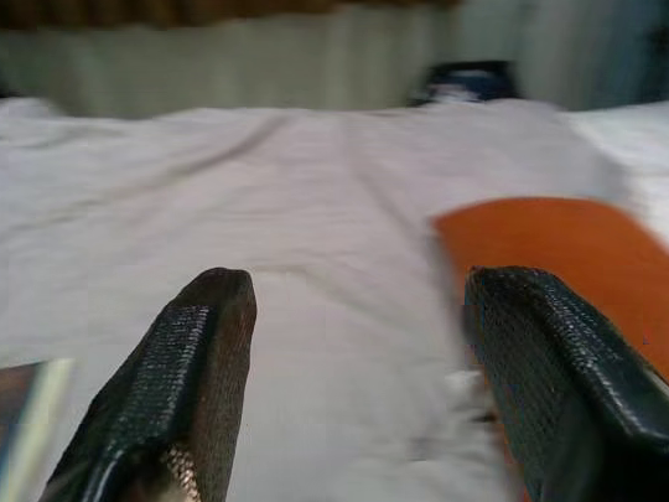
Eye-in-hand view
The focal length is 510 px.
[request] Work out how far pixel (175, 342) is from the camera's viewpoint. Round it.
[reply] 7 cm.
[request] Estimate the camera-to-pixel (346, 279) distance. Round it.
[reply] 62 cm.
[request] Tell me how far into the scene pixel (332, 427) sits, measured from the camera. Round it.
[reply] 44 cm.
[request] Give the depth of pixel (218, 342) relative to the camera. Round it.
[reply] 7 cm.
